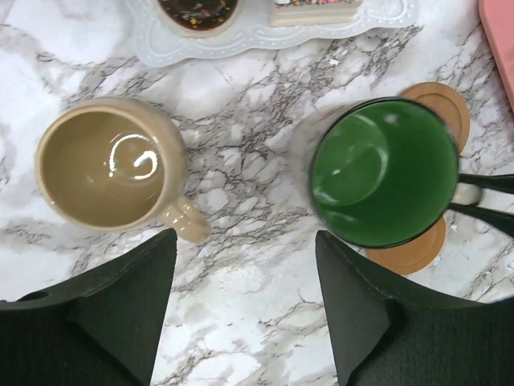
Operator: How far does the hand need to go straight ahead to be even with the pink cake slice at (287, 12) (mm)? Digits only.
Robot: 197
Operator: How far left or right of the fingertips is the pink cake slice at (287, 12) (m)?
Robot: 0.030 to the right
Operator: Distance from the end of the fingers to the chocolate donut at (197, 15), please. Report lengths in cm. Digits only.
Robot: 19.1
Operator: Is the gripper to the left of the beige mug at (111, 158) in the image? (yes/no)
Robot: no
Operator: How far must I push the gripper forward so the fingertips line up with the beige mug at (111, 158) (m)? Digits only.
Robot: 0.127
